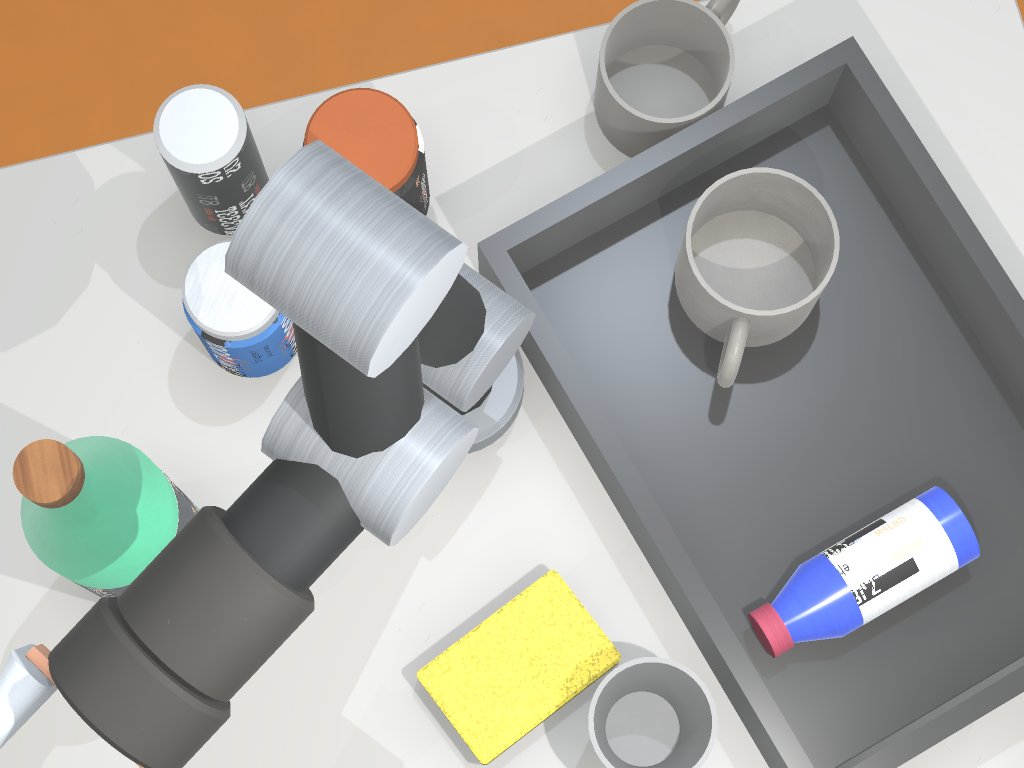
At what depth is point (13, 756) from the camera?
1.217 metres

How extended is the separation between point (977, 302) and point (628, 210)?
0.220 m

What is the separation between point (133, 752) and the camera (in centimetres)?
88.4

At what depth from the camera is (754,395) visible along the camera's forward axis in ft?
4.136

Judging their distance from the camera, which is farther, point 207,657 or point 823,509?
point 823,509

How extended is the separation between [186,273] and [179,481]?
14.9 centimetres

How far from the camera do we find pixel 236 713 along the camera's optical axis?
1.223 metres

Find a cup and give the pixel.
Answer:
[652, 716]

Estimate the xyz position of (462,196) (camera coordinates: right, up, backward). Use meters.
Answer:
(-0.031, 0.118, -1.290)

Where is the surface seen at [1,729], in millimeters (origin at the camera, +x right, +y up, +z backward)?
(-225, -152, -905)

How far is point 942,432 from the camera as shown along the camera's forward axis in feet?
4.122

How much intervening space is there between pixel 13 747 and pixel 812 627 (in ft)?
1.566

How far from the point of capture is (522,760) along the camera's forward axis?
47.93 inches

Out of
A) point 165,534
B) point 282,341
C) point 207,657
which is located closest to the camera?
point 207,657

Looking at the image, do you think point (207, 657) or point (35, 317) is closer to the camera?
point (207, 657)

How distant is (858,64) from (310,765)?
1.742 ft

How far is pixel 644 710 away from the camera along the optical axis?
4.002 feet

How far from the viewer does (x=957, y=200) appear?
1.212 meters
